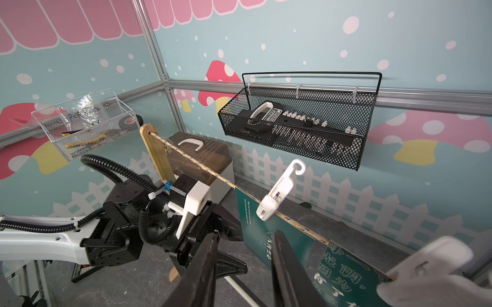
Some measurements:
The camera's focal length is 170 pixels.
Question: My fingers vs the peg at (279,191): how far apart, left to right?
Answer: Right: 30mm.

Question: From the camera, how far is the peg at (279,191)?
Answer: 163mm.

